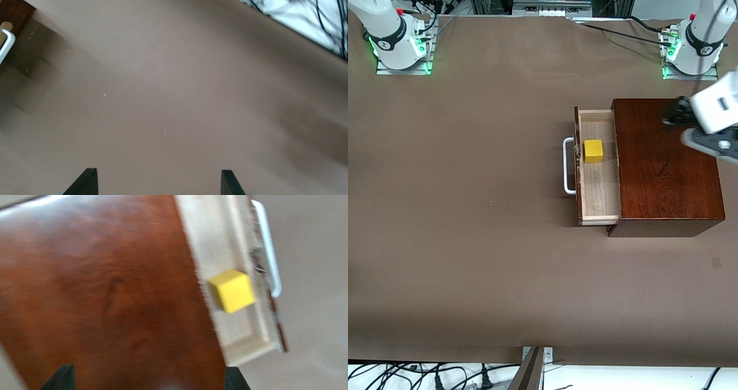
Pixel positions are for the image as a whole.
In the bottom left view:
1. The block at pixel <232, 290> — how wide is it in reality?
about 6.4 cm
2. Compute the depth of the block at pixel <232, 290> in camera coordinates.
about 39.7 cm
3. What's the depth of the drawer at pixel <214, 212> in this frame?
about 40.9 cm
